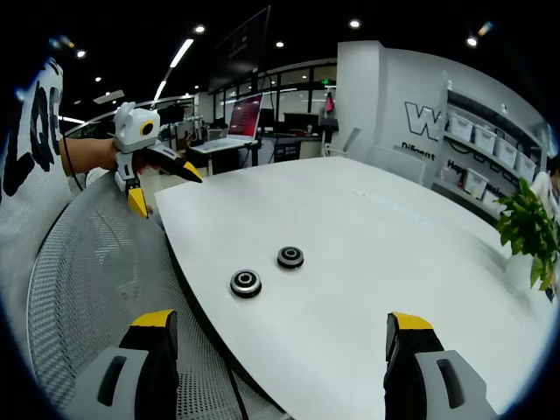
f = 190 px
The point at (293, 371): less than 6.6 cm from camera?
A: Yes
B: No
B
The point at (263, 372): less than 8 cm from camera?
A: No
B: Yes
A
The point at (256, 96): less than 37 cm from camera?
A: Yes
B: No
B
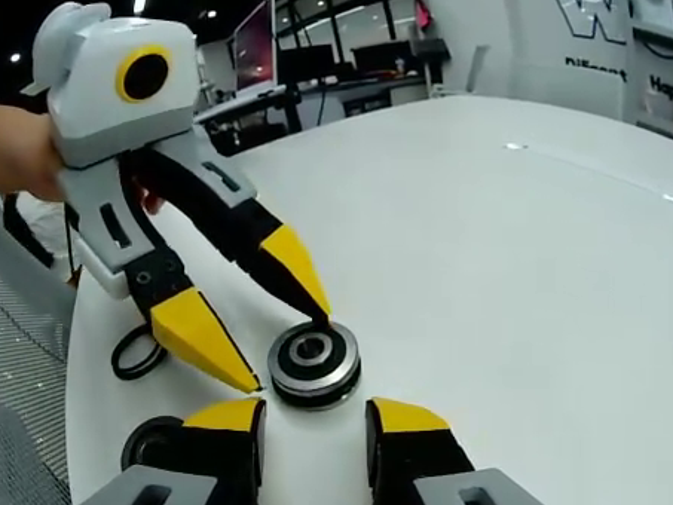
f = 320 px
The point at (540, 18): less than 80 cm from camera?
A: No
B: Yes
A
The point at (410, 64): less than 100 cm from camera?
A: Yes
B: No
B
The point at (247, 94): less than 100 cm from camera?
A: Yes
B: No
A
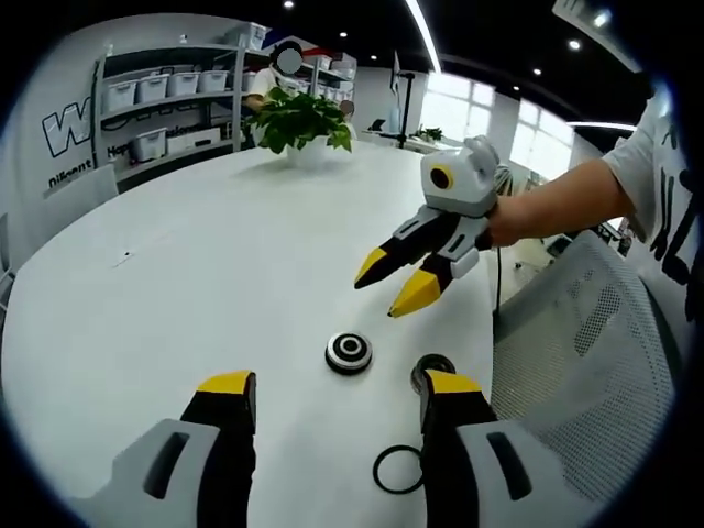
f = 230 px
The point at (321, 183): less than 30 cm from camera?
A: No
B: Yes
A
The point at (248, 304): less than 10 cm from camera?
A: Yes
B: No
B
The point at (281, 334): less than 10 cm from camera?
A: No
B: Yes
A
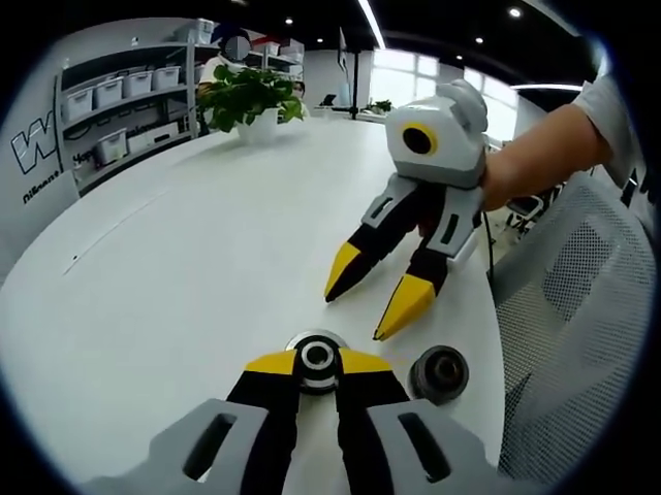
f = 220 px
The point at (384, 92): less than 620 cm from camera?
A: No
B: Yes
B
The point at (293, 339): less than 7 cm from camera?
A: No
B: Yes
A
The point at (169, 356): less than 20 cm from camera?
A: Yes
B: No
A
